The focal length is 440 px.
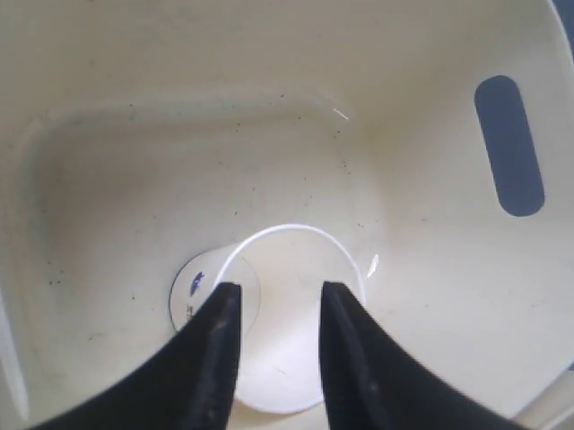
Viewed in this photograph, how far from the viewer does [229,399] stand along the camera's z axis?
10.0cm

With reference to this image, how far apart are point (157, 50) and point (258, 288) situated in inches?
5.20

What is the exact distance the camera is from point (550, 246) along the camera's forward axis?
224mm

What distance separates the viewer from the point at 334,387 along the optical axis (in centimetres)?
9.9

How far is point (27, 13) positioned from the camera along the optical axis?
19.5cm

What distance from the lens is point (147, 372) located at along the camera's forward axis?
0.243 feet

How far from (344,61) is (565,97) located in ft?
0.375

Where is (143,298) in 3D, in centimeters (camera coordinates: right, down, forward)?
(-7.4, 5.3, 23.0)

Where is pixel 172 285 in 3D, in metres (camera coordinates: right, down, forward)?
(-0.061, 0.048, 0.238)

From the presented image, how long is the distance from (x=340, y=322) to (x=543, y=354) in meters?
0.148

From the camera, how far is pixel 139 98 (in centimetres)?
23.3

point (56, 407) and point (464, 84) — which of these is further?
point (464, 84)

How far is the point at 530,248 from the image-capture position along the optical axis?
0.759ft

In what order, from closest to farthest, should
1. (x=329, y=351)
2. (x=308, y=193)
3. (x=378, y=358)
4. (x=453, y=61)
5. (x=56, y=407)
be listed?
(x=378, y=358) < (x=329, y=351) < (x=56, y=407) < (x=453, y=61) < (x=308, y=193)

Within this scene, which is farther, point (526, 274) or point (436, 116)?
point (436, 116)

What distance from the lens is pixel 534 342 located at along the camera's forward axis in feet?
0.666

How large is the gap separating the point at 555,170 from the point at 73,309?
0.244m

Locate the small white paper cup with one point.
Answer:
(282, 264)
